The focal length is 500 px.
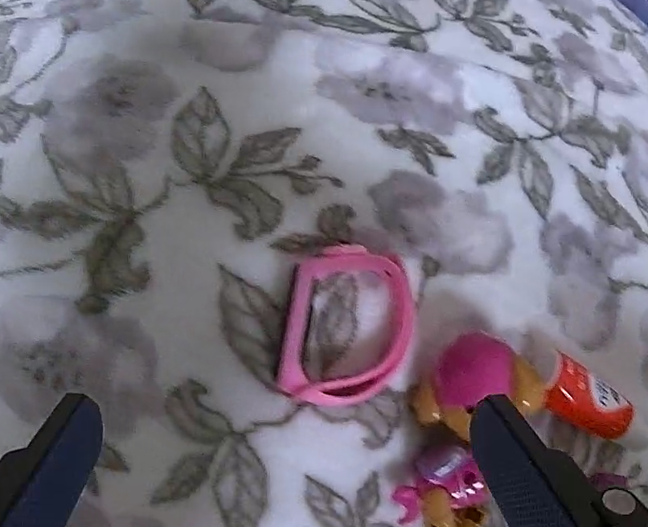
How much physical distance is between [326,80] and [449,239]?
9.6 centimetres

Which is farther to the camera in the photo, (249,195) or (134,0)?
(134,0)

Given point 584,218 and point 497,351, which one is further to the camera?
point 584,218

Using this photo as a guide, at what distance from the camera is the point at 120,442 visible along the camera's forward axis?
0.543ft

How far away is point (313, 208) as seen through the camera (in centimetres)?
20.7

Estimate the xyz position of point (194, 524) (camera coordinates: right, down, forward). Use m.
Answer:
(-0.046, 0.098, 0.161)

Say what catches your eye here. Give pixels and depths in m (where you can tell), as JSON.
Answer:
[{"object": "pink band", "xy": [346, 327]}, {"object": "orange glue stick", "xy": [587, 404], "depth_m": 0.178}]

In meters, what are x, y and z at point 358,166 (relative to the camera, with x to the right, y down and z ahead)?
(0.016, -0.044, 0.218)

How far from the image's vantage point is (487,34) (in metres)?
0.262

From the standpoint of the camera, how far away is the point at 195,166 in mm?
205

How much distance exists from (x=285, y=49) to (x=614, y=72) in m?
0.224

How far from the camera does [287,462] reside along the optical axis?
0.174m

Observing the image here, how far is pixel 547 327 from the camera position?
208 mm

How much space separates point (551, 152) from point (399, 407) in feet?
0.506

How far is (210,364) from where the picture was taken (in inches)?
7.13

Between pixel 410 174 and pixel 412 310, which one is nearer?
pixel 412 310

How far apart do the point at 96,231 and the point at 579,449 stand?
0.766 ft

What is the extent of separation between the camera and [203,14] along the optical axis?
235 millimetres
